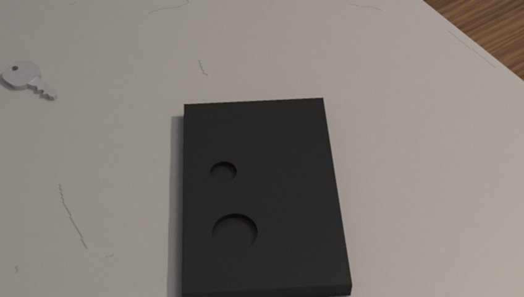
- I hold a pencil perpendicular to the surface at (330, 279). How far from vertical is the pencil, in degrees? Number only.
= 0
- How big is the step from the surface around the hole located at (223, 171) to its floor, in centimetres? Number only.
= 0.3
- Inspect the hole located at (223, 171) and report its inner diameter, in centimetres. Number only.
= 1.4
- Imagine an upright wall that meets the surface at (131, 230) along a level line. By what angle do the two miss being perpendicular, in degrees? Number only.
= 0
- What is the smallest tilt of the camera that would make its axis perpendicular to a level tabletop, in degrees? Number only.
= 40
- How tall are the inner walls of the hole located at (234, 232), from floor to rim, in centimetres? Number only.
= 0.4
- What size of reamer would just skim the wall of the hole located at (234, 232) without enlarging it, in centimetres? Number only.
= 2.2
